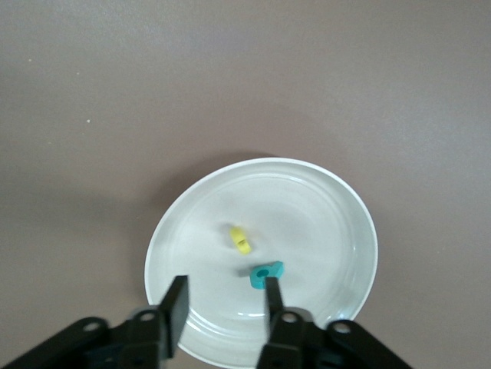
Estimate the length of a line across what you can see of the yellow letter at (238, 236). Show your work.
True size ≈ 2.8 cm
Edge pixels: (233, 226), (247, 254)
Size in the image = √((247 − 233)² + (254 − 226)²) = 31 px
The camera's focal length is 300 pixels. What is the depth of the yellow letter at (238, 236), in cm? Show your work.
Distance = focal length × true size ÷ size in the image = 300 × 2.8 ÷ 31 = 27.1 cm
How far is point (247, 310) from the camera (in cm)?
28.1
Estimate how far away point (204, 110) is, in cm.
23.2
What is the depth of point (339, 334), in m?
0.104
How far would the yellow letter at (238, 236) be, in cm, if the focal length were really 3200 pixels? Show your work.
Distance = focal length × true size ÷ size in the image = 3200 × 2.8 ÷ 31 = 289.0 cm
